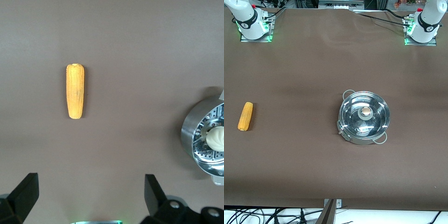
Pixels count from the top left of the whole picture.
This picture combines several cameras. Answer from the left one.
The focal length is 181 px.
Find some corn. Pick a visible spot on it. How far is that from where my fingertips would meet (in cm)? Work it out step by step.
Where the fingertips would meet: pixel (93, 178), depth: about 16.4 cm
Corn: pixel (76, 91), depth: about 49.7 cm
Forward = object depth - fingertip depth = 49.7 - 16.4 = 33.3 cm
Right of the fingertips: about -6.9 cm
Down from the fingertips: about -11.9 cm
Distance = sqrt(forward^2 + right^2 + down^2) = sqrt(33.3^2 + (-6.9)^2 + (-11.9)^2) = 36.0 cm
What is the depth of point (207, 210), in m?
0.10
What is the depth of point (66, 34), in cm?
49.8
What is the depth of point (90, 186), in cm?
62.8
